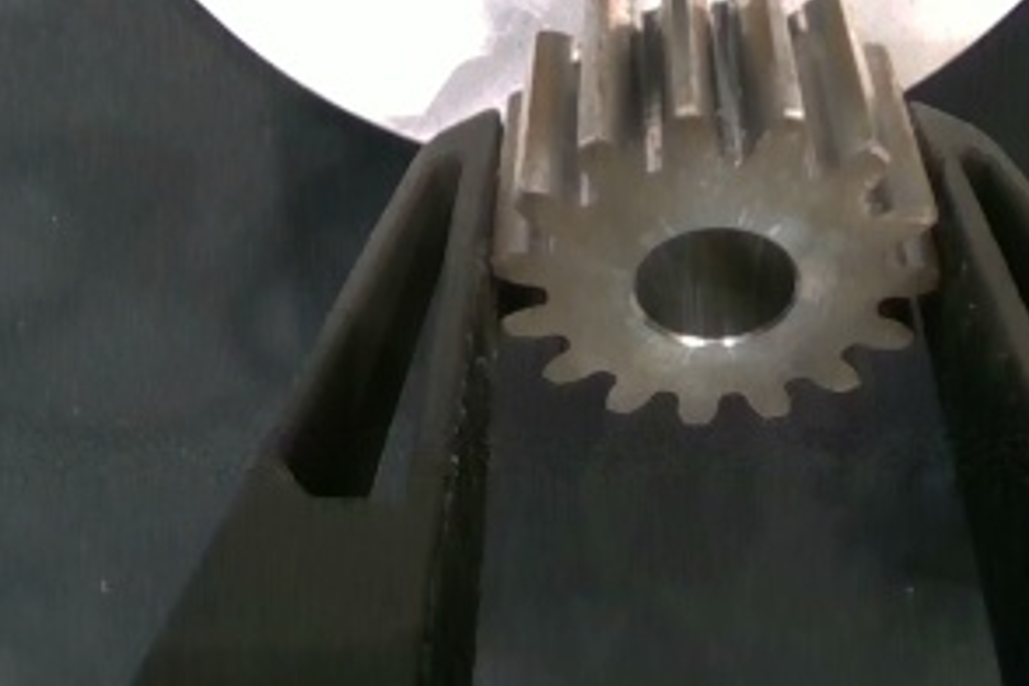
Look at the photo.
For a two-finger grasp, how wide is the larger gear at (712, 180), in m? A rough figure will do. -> around 0.04 metres
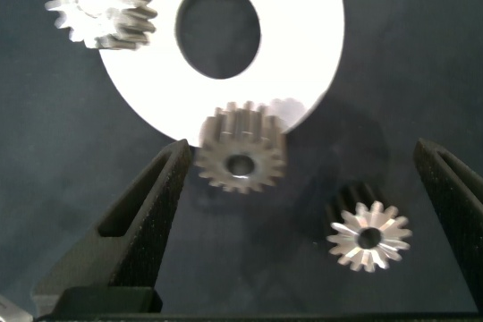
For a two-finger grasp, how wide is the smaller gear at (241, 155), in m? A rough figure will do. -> around 0.04 metres
